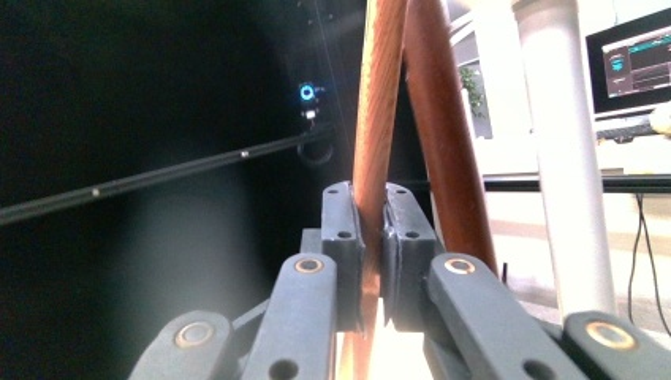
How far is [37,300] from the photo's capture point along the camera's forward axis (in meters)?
1.04

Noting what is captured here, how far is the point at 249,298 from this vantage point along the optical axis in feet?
4.74

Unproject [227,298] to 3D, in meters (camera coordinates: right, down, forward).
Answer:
(-0.434, 0.437, 1.389)

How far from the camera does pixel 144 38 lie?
1206mm

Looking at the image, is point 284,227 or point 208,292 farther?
point 284,227

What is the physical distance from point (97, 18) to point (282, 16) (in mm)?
709

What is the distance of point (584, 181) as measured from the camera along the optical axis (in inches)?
4.57

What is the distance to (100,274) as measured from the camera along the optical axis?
3.714ft

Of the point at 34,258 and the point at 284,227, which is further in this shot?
the point at 284,227

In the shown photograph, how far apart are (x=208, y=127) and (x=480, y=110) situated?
377.3 cm

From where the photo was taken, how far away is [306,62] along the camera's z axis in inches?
62.93

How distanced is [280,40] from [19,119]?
0.97 m

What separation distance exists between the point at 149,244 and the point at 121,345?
35.2 centimetres

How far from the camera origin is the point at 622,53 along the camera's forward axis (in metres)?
1.32

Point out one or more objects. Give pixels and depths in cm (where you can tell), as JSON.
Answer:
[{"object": "white pole", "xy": [564, 143], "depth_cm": 11.6}, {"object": "darker wooden handle", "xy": [443, 143]}, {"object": "lit monitor", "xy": [629, 65], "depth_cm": 130.8}]

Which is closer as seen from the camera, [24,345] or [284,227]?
[24,345]

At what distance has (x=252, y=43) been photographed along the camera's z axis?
1.44m

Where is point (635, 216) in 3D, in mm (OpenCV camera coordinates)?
(1004, 85, 1135)
